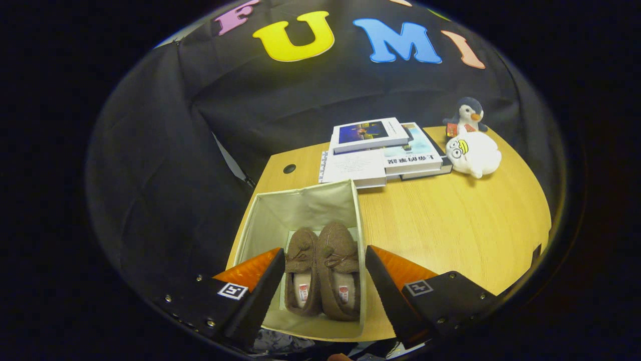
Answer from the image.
What's the distance from my viewpoint to the table at (450, 225) in cm? Round it. Digits only.

29

Estimate depth: the spot at (388, 121). Give it in cm. Round it. Digits only.

50

What's the 3D distance the spot at (388, 121) to the table at (450, 225) in cm? Round it. Digits only.

43

Let me know whether the open box at (280, 213) is farther from the camera than 70 cm. (yes/no)

no

